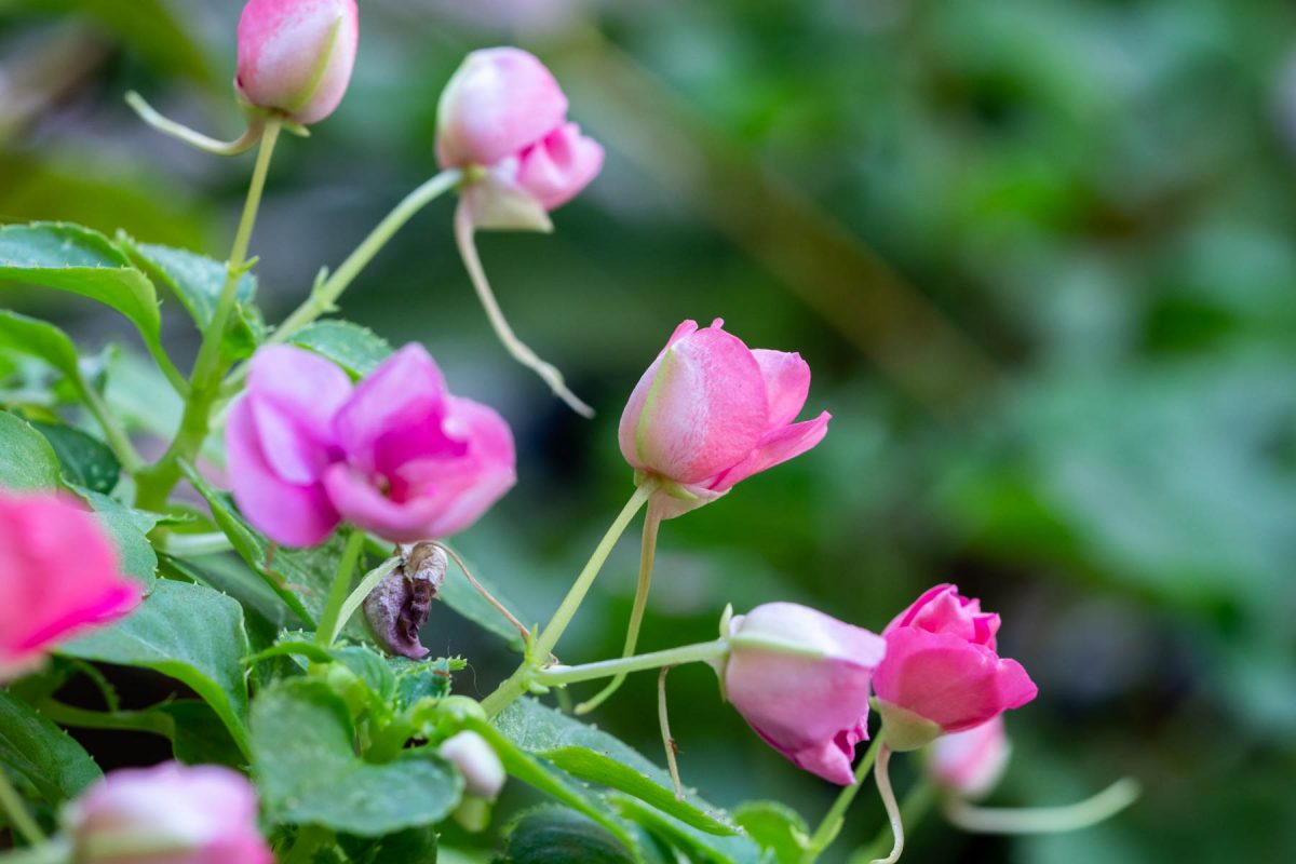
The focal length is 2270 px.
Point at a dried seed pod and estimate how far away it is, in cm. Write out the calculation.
Location: (406, 598)
Edge pixels: (388, 649), (428, 543)
Span in the image = sqrt((428 - 388)^2 + (649 - 543)^2) = 113 px
Physical span: about 1.3 cm
Distance from the camera = focal length * physical span / span in the image = 2270 * 1.3 / 113 = 26.1 cm
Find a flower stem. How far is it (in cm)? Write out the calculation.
Location: (208, 348)
Edge pixels: (158, 507), (279, 122)
Span in the image = sqrt((279 - 158)^2 + (507 - 122)^2) = 404 px
Physical span: about 5.2 cm
Distance from the camera = focal length * physical span / span in the image = 2270 * 5.2 / 404 = 29.2 cm
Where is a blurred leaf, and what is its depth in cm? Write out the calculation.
Location: (335, 770)
Edge pixels: (252, 726), (443, 817)
Span in the image = sqrt((443 - 252)^2 + (817 - 726)^2) = 212 px
Physical span: about 2.0 cm
Distance from the camera = focal length * physical span / span in the image = 2270 * 2.0 / 212 = 21.4 cm
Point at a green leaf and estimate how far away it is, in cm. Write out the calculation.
Location: (604, 761)
Edge pixels: (505, 710), (733, 832)
Span in the image = sqrt((733 - 505)^2 + (832 - 710)^2) = 259 px
Physical span: about 2.9 cm
Distance from the camera = focal length * physical span / span in the image = 2270 * 2.9 / 259 = 25.4 cm
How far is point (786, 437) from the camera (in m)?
0.253
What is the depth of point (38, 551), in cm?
19.7
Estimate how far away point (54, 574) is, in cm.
19.7
